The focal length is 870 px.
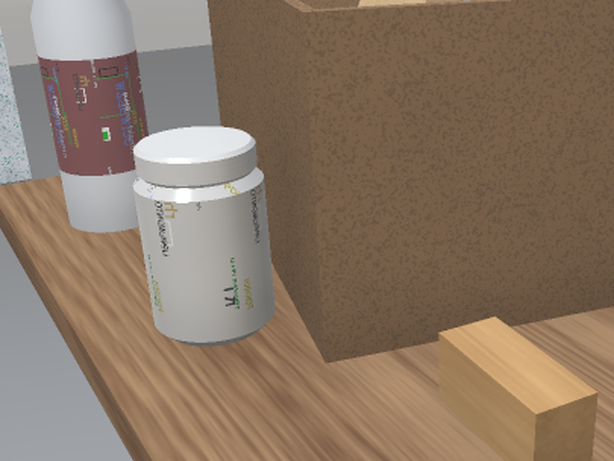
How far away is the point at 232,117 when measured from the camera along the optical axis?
623 mm

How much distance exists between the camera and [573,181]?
43.5cm

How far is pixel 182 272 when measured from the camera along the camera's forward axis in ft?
1.447

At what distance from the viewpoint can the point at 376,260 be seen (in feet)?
1.390

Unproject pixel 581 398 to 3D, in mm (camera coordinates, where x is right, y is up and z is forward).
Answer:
(107, -66, 330)

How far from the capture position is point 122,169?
606 millimetres

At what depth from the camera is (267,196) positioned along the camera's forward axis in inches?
20.93

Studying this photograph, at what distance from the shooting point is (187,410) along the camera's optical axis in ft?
1.343

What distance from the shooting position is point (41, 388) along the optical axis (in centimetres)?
182.0

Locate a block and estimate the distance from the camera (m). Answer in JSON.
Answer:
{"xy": [517, 399], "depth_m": 0.334}

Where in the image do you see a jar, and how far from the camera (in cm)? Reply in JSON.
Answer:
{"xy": [205, 234], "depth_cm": 43.2}

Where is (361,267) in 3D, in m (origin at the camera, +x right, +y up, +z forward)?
(0.027, -0.018, 0.423)
